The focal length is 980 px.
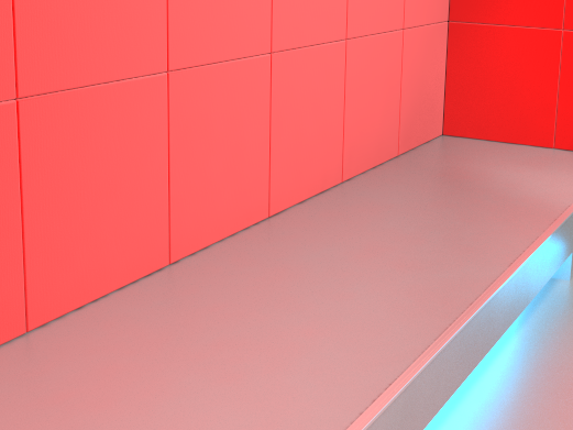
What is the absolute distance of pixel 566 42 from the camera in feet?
12.7

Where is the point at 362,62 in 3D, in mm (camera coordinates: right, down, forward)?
(266, -538, 3401)

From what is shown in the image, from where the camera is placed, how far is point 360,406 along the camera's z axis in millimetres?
1820

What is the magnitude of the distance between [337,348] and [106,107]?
753 millimetres

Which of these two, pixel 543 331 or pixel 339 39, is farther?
pixel 339 39

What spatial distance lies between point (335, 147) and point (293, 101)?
37 centimetres

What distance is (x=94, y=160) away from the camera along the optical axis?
2239 mm

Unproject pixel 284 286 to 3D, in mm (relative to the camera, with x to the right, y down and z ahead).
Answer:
(-4, 174, 2422)

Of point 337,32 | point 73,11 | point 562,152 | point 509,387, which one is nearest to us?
point 73,11

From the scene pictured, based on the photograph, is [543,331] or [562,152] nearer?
[543,331]

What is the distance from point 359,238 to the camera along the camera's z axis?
2800mm

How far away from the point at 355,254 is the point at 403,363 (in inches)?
27.3

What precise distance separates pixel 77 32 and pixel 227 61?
0.60 meters

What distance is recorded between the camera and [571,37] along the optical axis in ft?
12.6

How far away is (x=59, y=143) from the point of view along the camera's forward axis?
2134 millimetres

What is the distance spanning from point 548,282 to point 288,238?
952 millimetres

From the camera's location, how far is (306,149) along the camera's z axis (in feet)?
10.3

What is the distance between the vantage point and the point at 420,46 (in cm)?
386

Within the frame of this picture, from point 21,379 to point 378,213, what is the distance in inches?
54.8

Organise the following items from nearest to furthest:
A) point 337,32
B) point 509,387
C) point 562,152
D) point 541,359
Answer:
point 509,387, point 541,359, point 337,32, point 562,152

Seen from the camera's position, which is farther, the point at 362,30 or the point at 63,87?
the point at 362,30

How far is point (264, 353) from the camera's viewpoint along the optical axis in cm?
205

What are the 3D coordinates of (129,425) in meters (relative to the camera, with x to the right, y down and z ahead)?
(-0.27, 0.36, 1.76)
